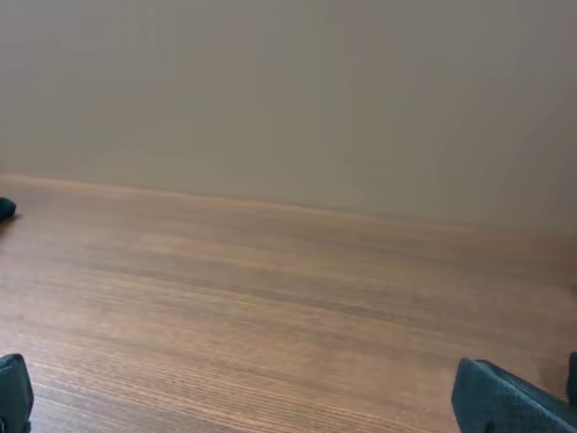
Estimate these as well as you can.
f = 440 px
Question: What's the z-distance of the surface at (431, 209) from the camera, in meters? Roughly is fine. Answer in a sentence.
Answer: It's roughly 0.61 metres from the lens.

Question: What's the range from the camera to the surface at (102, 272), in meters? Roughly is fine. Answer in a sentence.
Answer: Its depth is about 0.46 metres.

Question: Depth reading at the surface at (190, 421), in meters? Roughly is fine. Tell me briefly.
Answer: Depth: 0.30 metres.

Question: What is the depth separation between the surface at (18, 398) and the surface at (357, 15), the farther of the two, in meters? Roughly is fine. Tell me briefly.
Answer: By about 0.43 metres.

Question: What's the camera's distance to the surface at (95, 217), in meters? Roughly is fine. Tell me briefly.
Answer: Depth: 0.58 metres.

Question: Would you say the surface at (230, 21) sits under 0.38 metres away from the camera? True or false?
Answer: False

